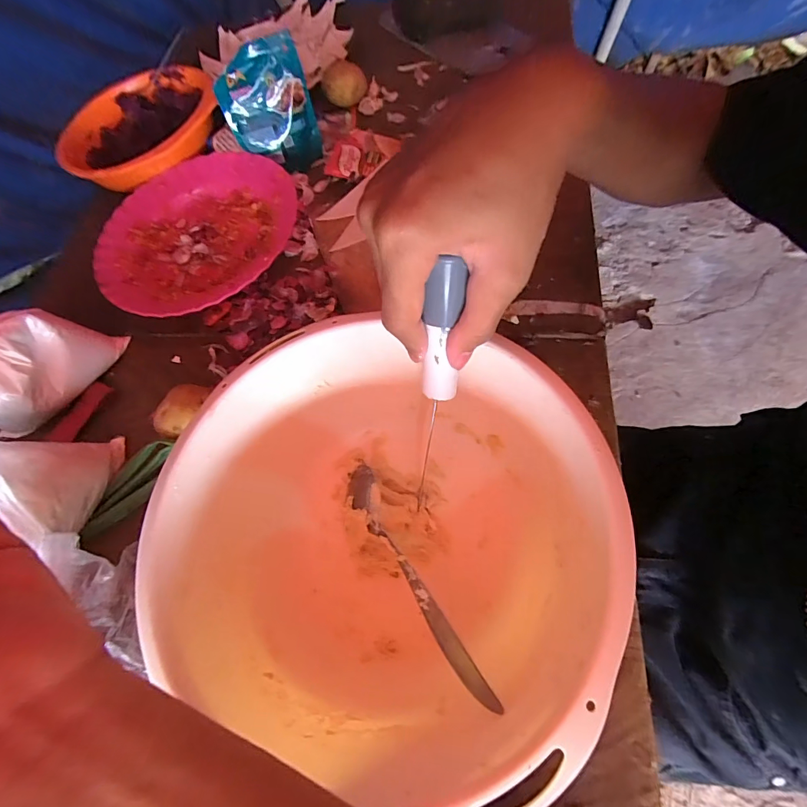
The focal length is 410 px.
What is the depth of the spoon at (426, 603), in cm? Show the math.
Opposite edges: (355, 469), (489, 711)
Real size across the line of sight ≈ 16.7 cm
Size in pixels = √((489 − 355)² + (711 − 469)²) = 277 px
Depth = focal length × real size / size in pixels = 410 × 16.7 / 277 = 24.7 cm
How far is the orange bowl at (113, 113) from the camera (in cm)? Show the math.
Opposite edges: (59, 165), (212, 81)
Real size across the line of sight ≈ 21.3 cm
Size in pixels = √((212 − 59)² + (165 − 81)²) = 175 px
Depth = focal length × real size / size in pixels = 410 × 21.3 / 175 = 49.9 cm
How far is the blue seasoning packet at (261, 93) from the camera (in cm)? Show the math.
Opposite edges: (251, 40), (291, 172)
Real size across the line of sight ≈ 14.6 cm
Size in pixels = √((291 − 251)² + (172 − 40)²) = 138 px
Depth = focal length × real size / size in pixels = 410 × 14.6 / 138 = 43.4 cm
